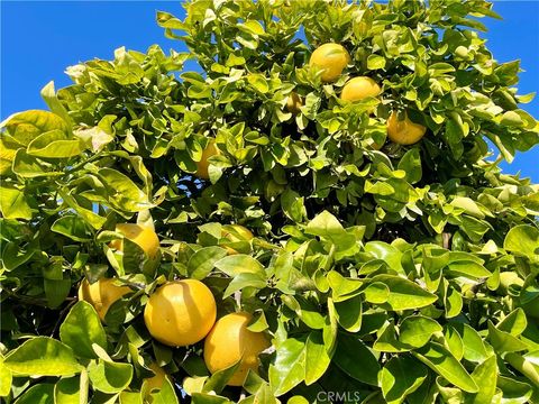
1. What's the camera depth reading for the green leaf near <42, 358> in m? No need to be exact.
1.2
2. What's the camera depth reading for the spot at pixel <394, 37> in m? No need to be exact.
1.7
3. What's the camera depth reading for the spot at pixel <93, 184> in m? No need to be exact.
1.2
